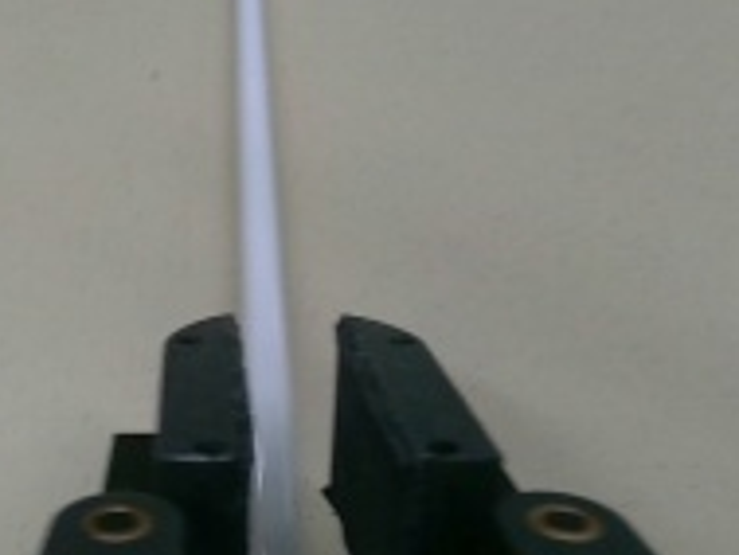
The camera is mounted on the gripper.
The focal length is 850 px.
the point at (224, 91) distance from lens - 0.169 meters
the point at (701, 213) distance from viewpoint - 0.170 meters
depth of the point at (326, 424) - 0.116 meters
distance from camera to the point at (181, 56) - 0.173 meters
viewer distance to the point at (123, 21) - 0.177 meters
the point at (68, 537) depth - 0.063 meters
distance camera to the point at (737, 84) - 0.192 meters
